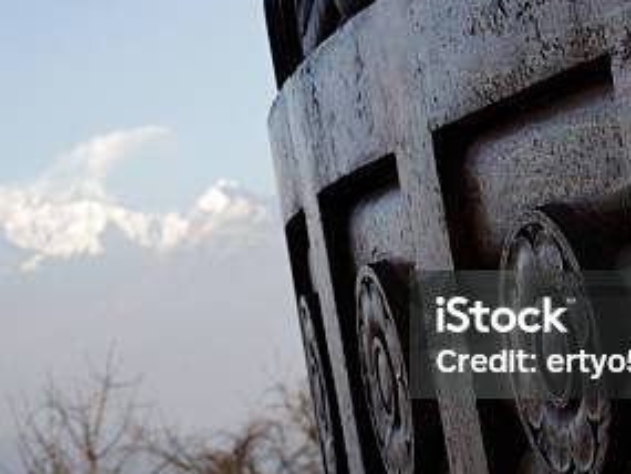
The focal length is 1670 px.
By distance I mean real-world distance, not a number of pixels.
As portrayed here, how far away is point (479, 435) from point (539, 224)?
0.41 metres

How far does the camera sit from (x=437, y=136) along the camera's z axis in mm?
2672

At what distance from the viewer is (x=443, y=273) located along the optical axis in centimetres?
269

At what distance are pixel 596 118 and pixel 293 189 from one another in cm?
135

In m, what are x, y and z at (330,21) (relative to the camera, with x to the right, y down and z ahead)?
(0.03, -0.42, 3.27)

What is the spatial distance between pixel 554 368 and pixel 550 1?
526mm

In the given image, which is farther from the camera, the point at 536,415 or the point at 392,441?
the point at 392,441

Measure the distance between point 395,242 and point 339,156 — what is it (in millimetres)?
211

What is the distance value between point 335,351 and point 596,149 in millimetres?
1098

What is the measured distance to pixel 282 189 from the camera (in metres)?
3.75

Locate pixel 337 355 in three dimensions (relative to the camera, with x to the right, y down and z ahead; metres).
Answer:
(0.04, 0.23, 3.29)

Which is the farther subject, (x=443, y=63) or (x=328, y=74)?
(x=328, y=74)

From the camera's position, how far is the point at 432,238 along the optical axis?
271 centimetres

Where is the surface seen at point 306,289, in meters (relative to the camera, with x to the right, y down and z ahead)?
(-0.02, 0.12, 3.76)

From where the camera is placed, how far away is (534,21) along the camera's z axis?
7.80 ft

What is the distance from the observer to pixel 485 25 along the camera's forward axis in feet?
8.15

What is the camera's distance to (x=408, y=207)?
2.80 metres

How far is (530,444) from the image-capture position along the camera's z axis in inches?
101

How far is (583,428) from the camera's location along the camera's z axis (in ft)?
7.80

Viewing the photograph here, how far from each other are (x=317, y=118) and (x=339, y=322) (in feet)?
1.32
